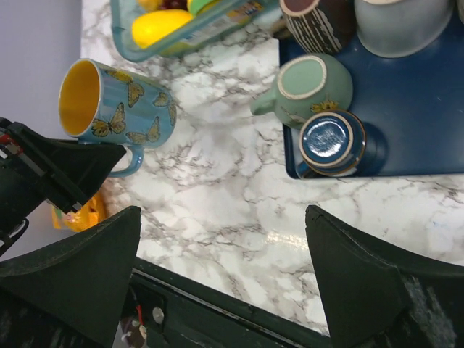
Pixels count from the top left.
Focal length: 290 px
Prompt: If the robot picked up the dark striped cup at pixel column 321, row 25, which way would it have to carry it in the image to reach the mug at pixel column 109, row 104, down or up?
Response: down

Prompt: Would the navy tray at pixel column 408, row 97 be close enough for the gripper fingertips to reach if they can move at most 10 centimeters in a straight line? (Y/N)
Response: N

Prompt: Is the dark striped cup to the left of the robot's fingers? (Y/N)
Response: N

Prompt: With respect to the mug, is the navy tray at pixel column 408, row 97 on the right or the left as seen in the photo?
Response: right

